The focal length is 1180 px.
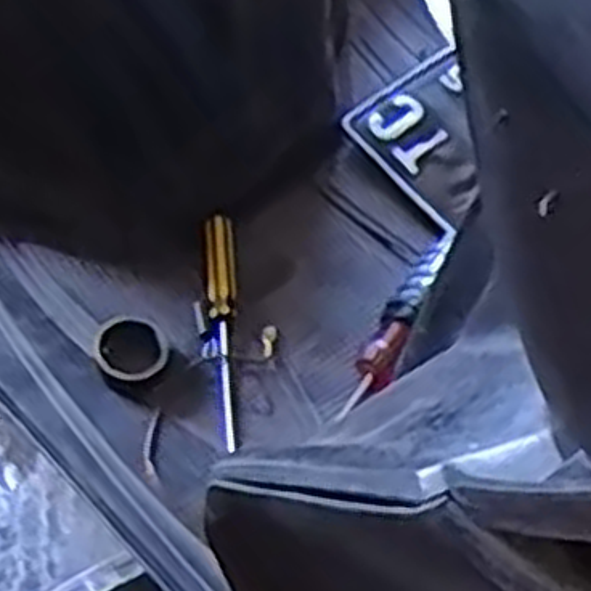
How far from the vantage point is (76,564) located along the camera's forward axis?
84.3cm

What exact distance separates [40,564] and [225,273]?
0.332 meters

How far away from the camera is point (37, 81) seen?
63.8cm

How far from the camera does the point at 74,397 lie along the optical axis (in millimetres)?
616

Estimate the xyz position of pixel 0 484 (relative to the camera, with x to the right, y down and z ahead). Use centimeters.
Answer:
(-23.0, 14.8, 92.0)

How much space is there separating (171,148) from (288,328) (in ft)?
0.394

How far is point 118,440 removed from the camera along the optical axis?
61.1 centimetres

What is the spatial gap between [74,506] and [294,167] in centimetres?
35.4

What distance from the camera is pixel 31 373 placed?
62.3 centimetres

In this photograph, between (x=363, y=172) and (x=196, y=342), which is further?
(x=363, y=172)

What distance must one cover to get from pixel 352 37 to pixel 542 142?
58.1 cm

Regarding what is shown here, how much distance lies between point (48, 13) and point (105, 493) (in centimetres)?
24.5

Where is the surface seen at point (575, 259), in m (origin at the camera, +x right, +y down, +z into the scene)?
(0.049, -0.006, 0.205)

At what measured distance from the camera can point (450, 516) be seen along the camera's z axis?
269mm

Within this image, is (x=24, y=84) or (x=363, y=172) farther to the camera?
(x=363, y=172)

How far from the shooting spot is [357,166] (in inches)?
28.23

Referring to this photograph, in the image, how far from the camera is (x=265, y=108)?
0.669 m

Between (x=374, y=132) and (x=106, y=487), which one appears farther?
(x=374, y=132)

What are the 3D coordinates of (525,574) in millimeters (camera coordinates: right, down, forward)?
(52, 63, 262)

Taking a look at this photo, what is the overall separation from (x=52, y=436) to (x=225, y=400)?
0.093 meters

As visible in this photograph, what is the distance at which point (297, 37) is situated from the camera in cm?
65.9
